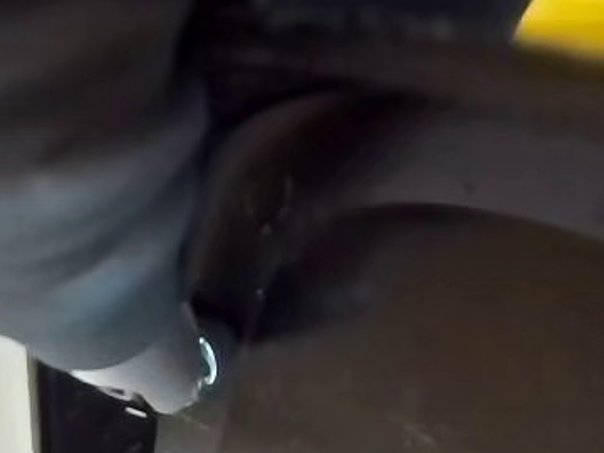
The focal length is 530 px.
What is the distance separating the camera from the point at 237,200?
0.322 ft

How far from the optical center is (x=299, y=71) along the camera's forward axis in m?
0.087

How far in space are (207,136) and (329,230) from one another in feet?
0.102

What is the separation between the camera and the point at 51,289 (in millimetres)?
66

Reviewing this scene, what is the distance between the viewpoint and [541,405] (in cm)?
9.1

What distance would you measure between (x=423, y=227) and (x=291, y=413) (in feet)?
0.165

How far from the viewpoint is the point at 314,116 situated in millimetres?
92

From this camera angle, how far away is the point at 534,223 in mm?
87

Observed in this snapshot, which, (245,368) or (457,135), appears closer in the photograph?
(457,135)

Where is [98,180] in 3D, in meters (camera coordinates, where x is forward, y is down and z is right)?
(0.060, -0.005, -0.023)

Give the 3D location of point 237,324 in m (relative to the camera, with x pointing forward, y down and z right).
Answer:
(0.112, 0.021, -0.014)

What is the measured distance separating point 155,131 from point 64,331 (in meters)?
0.031

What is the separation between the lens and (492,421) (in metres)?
0.095

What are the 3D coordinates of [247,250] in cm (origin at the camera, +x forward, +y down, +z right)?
(10.5, 0.5, -1.1)

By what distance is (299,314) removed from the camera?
0.354ft

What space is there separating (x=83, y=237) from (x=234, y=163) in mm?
37

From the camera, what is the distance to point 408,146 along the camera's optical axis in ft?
0.301

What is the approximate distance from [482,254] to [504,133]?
1.9 centimetres

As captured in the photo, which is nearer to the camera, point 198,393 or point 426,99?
point 426,99

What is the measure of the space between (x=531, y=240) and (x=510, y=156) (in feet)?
0.045
